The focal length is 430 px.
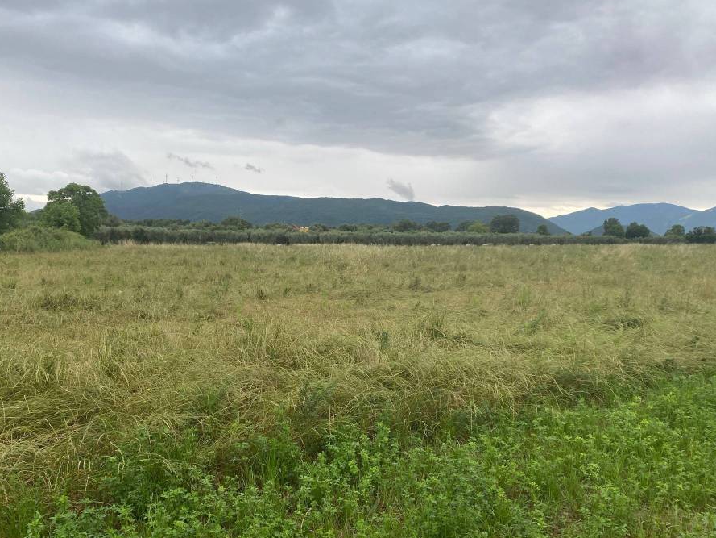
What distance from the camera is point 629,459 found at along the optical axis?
3.79m

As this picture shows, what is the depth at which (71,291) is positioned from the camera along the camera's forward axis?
10529 mm

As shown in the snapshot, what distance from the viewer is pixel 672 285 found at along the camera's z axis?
13.5 meters

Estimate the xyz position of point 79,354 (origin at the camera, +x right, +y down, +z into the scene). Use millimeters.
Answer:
(-3653, 1126, 5585)

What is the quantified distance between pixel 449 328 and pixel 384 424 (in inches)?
135

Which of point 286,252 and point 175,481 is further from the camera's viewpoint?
point 286,252

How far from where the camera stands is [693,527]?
2923 millimetres

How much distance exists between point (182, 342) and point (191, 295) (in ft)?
15.8

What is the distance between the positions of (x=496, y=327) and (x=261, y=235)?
3885 centimetres

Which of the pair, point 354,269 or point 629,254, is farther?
point 629,254

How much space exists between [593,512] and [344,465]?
1.96 m

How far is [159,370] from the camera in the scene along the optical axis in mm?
5082

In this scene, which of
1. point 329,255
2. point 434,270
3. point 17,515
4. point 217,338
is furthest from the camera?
point 329,255

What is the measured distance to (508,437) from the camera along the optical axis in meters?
4.25

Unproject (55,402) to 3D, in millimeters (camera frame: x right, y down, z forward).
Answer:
(-3028, 1337, 4254)

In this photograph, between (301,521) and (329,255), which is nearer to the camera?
(301,521)

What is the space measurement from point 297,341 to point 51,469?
11.0 feet

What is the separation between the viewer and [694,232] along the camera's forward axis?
186ft

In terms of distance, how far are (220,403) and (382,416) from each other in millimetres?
1725

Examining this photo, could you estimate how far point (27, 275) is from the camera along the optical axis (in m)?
12.8

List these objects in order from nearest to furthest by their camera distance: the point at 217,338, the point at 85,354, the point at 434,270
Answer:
the point at 85,354 → the point at 217,338 → the point at 434,270

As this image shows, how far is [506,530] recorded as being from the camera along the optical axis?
9.60ft

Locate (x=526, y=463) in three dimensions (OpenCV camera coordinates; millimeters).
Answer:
(1462, 1690, 3678)
